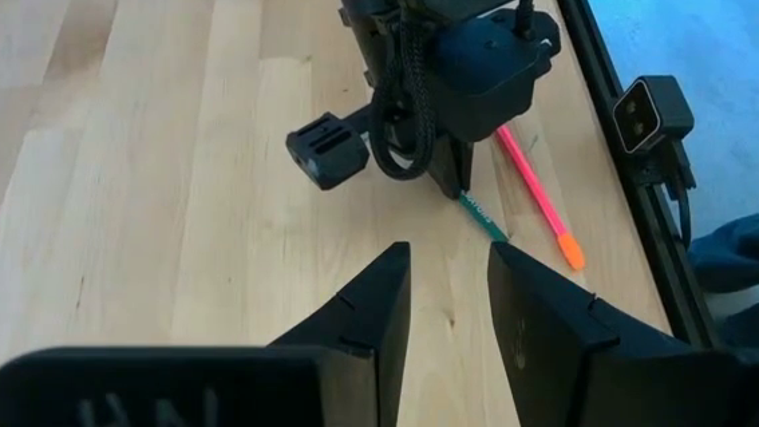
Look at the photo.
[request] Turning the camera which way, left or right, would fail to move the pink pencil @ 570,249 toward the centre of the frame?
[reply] left
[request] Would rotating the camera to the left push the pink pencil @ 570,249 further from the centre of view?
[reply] yes
